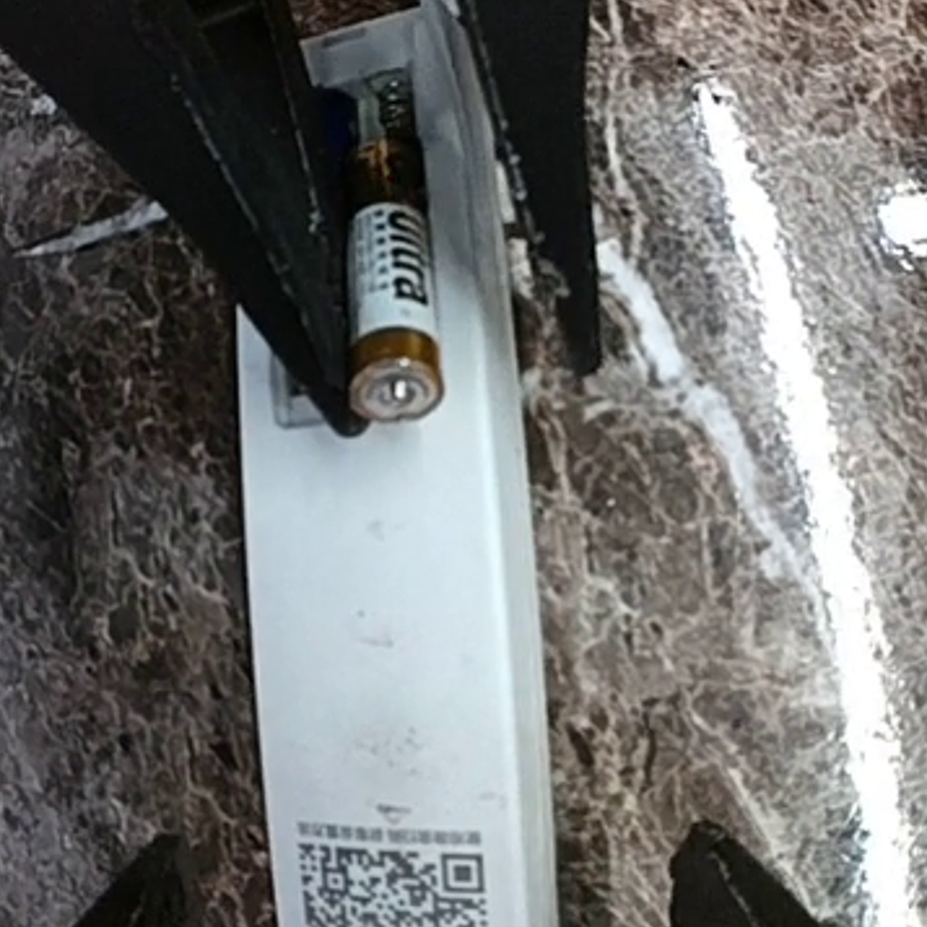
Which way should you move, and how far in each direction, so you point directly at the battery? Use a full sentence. Pointing the fingers straight at the battery calls for a shift of 6 mm to the left and 58 mm up.
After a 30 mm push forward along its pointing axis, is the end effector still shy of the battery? Yes
